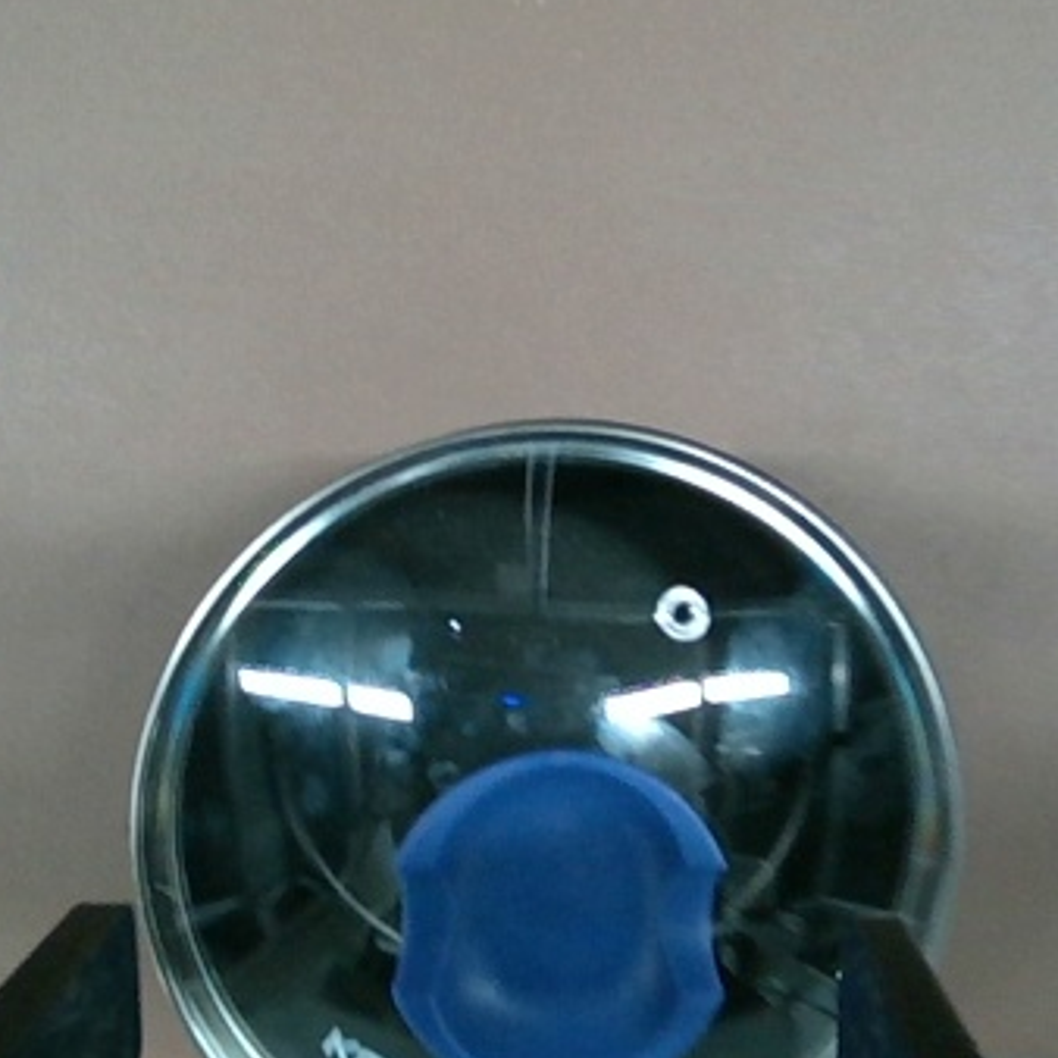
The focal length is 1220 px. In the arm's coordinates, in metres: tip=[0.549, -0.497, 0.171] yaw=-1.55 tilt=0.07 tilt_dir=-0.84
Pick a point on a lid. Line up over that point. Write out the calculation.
Lid: pixel (561, 937)
Going straight down, the gripper lands at: (494, 887)
Gap right in the picture ≈ 0.012 m
Gap up in the picture ≈ -0.009 m
Picture right, in the arm's axes = (cos(yaw), sin(yaw)) = (cos(-1.55), sin(-1.55)) = (0.021, -1.000)
Picture up, in the arm's axes = (-sin(yaw), cos(yaw)) = (1.000, 0.021)
Move = gap right × picture right + gap up × picture up = 0.012 × (0.021, -1.000) + (-0.009) × (1.000, 0.021) = (-0.009, -0.012) m
New position = tip + move = (0.549, -0.497) + (-0.009, -0.012) = (0.540, -0.509) m
Distance to move = √((-0.009)² + (-0.012)²) = 0.015 m
Already lined up (within 0.02 m)? 0.015 < 0.02, so yes
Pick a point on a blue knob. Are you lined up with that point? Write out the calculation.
Blue knob: pixel (561, 874)
Going straight down, the gripper lands at: (494, 887)
Gap right in the picture ≈ 0.012 m
Gap up in the picture ≈ 0.001 m
Picture right, in the arm's axes = (cos(yaw), sin(yaw)) = (cos(-1.55), sin(-1.55)) = (0.021, -1.000)
Picture up, in the arm's axes = (-sin(yaw), cos(yaw)) = (1.000, 0.021)
Move = gap right × picture right + gap up × picture up = 0.012 × (0.021, -1.000) + 0.001 × (1.000, 0.021) = (0.001, -0.012) m
New position = tip + move = (0.549, -0.497) + (0.001, -0.012) = (0.550, -0.509) m
Distance to move = √(0.001² + (-0.012)²) = 0.012 m
Lined up (within 0.02 m)? 0.012 < 0.02, so yes
